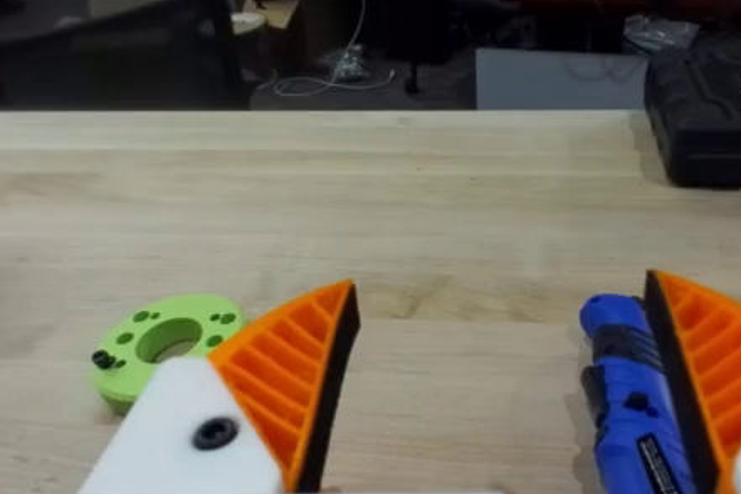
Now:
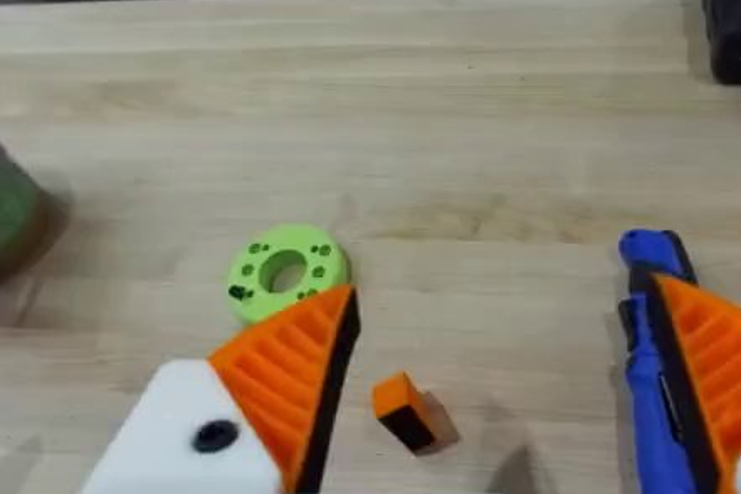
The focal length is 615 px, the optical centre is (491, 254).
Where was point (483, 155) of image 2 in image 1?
[427, 241]
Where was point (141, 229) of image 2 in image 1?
[8, 304]
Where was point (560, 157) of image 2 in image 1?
[512, 243]
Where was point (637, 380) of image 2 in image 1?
[611, 451]
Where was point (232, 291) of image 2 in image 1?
[98, 360]
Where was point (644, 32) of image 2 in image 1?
[595, 147]
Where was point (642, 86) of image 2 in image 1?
[596, 187]
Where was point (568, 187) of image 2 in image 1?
[521, 270]
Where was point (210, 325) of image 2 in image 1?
[60, 406]
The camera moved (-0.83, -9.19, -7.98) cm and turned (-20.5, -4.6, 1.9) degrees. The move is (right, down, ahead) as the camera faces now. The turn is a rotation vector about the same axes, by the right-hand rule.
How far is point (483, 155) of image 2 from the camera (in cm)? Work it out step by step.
In image 1: (427, 241)
Lens distortion: small
Corrected for the turn = (427, 241) rotated by (20.5, 4.6, -1.9) degrees = (470, 11)
Disparity in y = 11 - 155 = -144 px
Pixels from centre = 11 - 254 = -243 px
Depth = (focal length * move down - pixels from centre * move ahead) / disparity = (615 * (-9.19) - (-243) * (-7.98)) / (-144) = (-5651.85 - 1939.14) / (-144) = -7590.99 / (-144) = 52.7 cm
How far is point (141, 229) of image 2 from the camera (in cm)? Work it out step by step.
In image 1: (8, 304)
Lens distortion: small
Corrected for the turn = (8, 304) rotated by (20.5, 4.6, -1.9) degrees = (69, 98)
Disparity in y = 98 - 229 = -131 px
Pixels from centre = 98 - 254 = -156 px
Depth = (focal length * move down - pixels from centre * move ahead) / disparity = (615 * (-9.19) - (-156) * (-7.98)) / (-131) = (-5651.85 - 1244.88) / (-131) = -6896.73 / (-131) = 52.6 cm
